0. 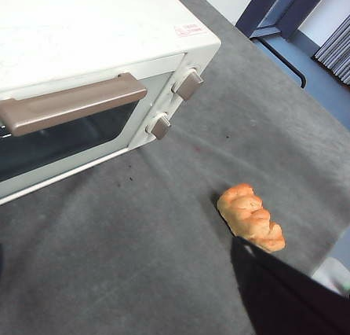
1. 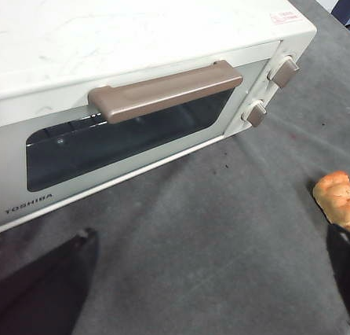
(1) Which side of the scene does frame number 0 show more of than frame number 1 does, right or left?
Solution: right
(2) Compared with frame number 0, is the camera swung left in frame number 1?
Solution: yes
